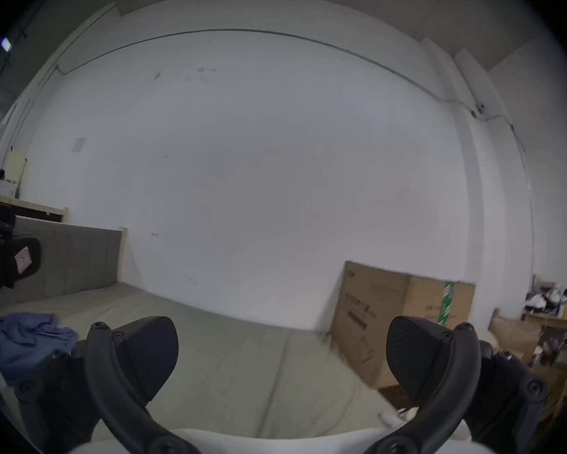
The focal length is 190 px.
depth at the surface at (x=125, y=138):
107 centimeters
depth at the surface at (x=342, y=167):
121 centimeters
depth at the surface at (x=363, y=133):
124 centimeters
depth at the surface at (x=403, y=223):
122 centimeters
